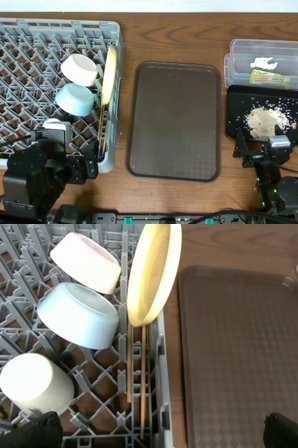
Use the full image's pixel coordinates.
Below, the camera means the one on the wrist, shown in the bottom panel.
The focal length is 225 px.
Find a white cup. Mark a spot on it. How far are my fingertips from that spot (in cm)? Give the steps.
Where the fingertips would meet: at (158, 425), depth ≈ 9.5 cm
White cup: at (36, 384), depth ≈ 25.5 cm
Ahead = object depth - fingertip depth = 25.5 - 9.5 = 16.0 cm
Right of the fingertips ≈ -14.2 cm
Down from the fingertips ≈ 1.0 cm
Straight-line distance = √(ahead² + right² + down²) = √(16.0² + (-14.2)² + 1.0²) = 21.4 cm
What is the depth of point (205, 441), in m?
0.354
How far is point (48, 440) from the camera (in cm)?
8.9
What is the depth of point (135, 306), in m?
0.392
